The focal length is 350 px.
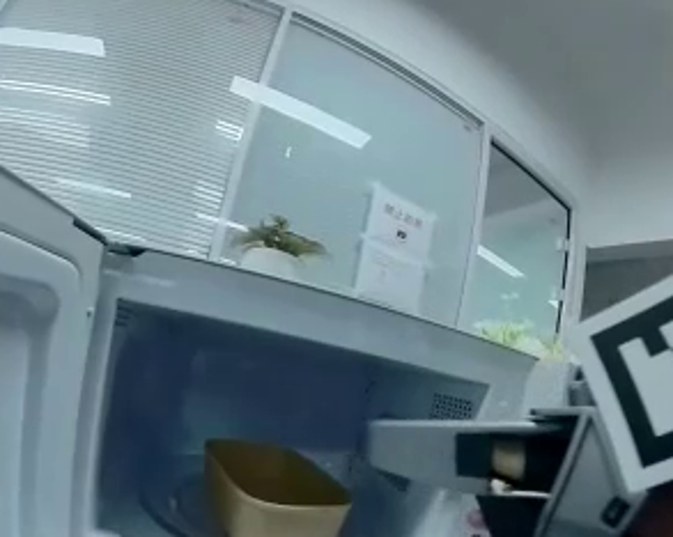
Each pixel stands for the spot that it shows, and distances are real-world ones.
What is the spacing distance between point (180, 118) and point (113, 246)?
1.185 m

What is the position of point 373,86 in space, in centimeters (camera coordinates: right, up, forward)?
(17.5, 82.4, 159.0)

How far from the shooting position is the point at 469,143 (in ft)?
5.967

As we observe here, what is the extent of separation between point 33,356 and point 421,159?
1.690 m

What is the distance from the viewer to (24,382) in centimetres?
11.7

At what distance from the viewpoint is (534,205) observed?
2122mm

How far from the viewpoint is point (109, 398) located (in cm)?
18.6

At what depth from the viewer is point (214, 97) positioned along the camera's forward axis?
4.075 feet

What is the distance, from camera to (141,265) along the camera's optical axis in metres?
0.196

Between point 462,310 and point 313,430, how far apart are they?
4.306ft

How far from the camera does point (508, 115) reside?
2021 millimetres

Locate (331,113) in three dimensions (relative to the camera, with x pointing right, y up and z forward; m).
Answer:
(-0.008, 0.637, 1.458)

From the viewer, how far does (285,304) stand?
21.9cm

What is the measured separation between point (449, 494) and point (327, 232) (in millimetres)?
1156

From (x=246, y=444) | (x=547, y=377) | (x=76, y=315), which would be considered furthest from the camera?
(x=246, y=444)

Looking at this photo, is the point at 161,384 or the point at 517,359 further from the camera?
the point at 161,384

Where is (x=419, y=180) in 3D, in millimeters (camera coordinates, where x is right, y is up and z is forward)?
(366, 399, 1609)

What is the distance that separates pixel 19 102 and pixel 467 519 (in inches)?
62.71

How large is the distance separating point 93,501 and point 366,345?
0.220 meters

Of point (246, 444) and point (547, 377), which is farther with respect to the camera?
point (246, 444)

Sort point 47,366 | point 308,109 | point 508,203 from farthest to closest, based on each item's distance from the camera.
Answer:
point 508,203
point 308,109
point 47,366

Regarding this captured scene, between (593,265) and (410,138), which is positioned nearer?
(410,138)

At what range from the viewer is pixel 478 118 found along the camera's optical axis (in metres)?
1.849
